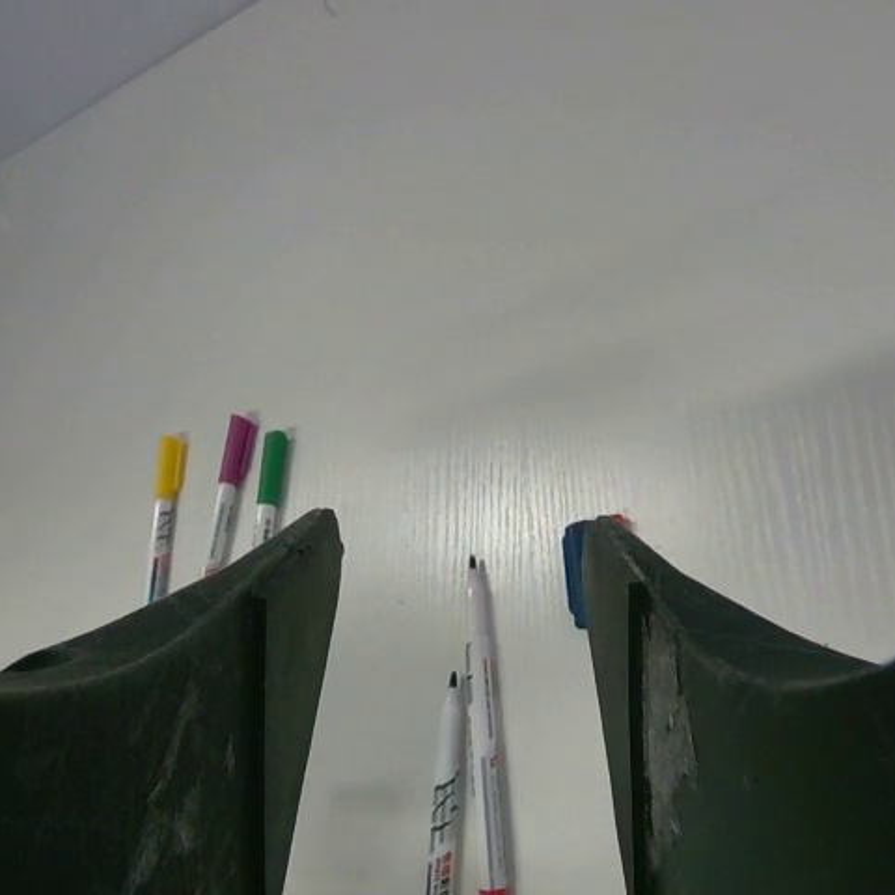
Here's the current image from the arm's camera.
Seen from the camera, does the white pen @ (485, 737) have to move closer or farther to get over to the purple-capped pen @ (241, 433)? Answer in JSON.
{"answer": "farther"}
Could you check whether the gripper is right or left of the yellow-capped pen @ (170, 461) in this image? Answer in JSON.
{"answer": "right"}
So to get the yellow-capped pen @ (170, 461) to the white pen @ (485, 737), are we moving it closer to the camera or farther from the camera? Answer in JSON.
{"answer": "closer"}
Moving the white pen @ (485, 737) toward the purple-capped pen @ (241, 433): is that a move to the left or to the right in this view? Answer in JSON.
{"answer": "left"}
Compared with the purple-capped pen @ (241, 433), is the white pen @ (485, 737) down or up in the picture? Answer in JSON.
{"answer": "down"}
